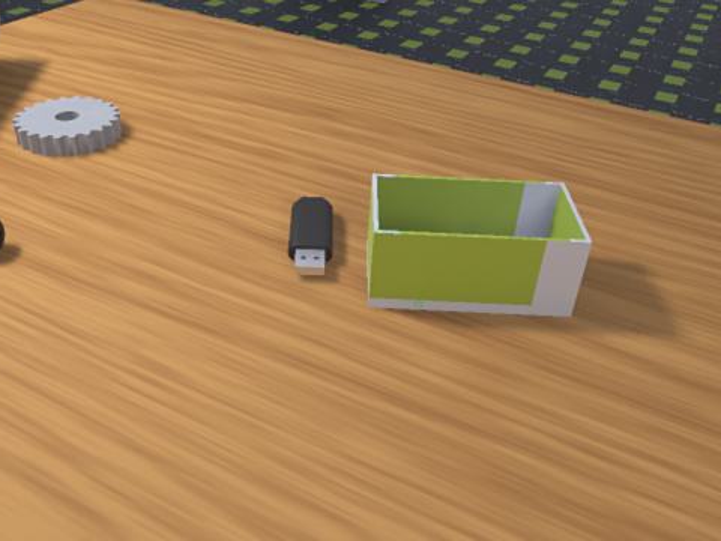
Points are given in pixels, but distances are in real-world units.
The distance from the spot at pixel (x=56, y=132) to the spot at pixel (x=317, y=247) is 6.5 inches.
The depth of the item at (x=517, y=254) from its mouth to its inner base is 1.3 inches.
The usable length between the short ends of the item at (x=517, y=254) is 2.9 inches.
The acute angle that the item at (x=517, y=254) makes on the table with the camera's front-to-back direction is 88°.
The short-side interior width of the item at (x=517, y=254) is 1.6 inches.
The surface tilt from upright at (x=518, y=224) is 0°.
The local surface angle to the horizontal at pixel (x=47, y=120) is 1°.
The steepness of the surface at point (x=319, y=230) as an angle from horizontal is 2°.
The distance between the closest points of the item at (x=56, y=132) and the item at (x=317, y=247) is 4.7 inches.
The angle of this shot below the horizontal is 35°.
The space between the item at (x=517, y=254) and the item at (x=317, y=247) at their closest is 0.6 inches.
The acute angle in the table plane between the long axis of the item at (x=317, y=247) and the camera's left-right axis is 88°.
